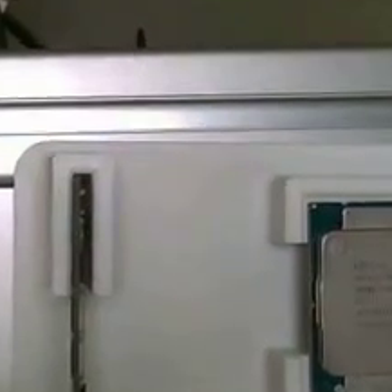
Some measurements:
The camera sees the spot at [75, 40] at a depth of 104.6 cm.
Of the spot at [71, 188] and the spot at [127, 22], the shallower in depth is the spot at [71, 188].
The white holder seen at [192, 331] lies at a distance from the spot at [127, 22] of about 92.6 cm.
The white holder seen at [192, 331] lies at roughly 19.7 cm from the camera.
Of the spot at [31, 26] and the spot at [174, 170], the camera is farther from the spot at [31, 26].
The spot at [217, 96] has a depth from the camera of 21.0 cm.
